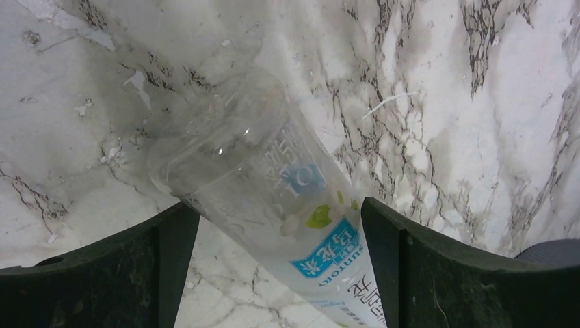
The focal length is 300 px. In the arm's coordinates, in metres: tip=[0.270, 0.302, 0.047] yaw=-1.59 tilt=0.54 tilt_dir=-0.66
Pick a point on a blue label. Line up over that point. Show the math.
Blue label: at (339, 244)
Spot straight below the gripper: (278, 202)
Gap right in the image ~ 0.021 m
Gap up in the image ~ -0.012 m
Image right, in the arm's axes = (cos(yaw), sin(yaw)) = (cos(-1.59), sin(-1.59)) = (-0.019, -1.000)
Image up, in the arm's axes = (-sin(yaw), cos(yaw)) = (1.000, -0.019)
Move = gap right * image right + gap up * image up = 0.021 * (-0.019, -1.000) + (-0.012) * (1.000, -0.019) = (-0.012, -0.021) m
Target = tip + move = (0.270, 0.302) + (-0.012, -0.021) = (0.258, 0.281) m
Length of the move = sqrt((-0.012)**2 + (-0.021)**2) = 0.024 m
Already lined up (within 0.02 m)? 0.024 >= 0.02, so no
